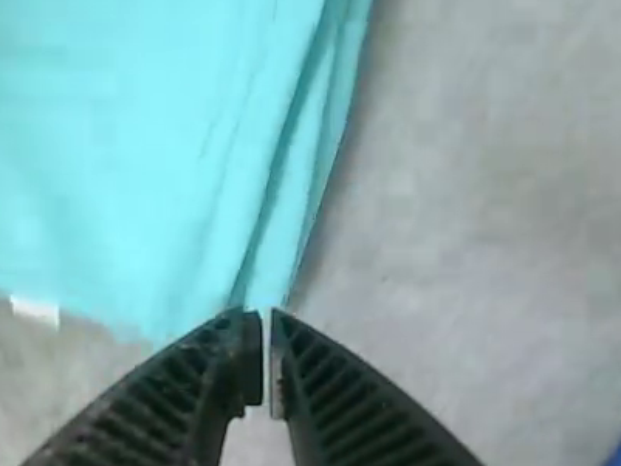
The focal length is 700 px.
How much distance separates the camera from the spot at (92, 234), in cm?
~20.6 cm
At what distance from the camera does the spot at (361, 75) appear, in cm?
~19.9 cm
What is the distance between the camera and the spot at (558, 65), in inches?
~7.8 in
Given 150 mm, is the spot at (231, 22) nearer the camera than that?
No
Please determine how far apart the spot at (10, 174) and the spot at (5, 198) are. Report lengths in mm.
~7 mm
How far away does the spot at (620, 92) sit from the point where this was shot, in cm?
~20.1 cm
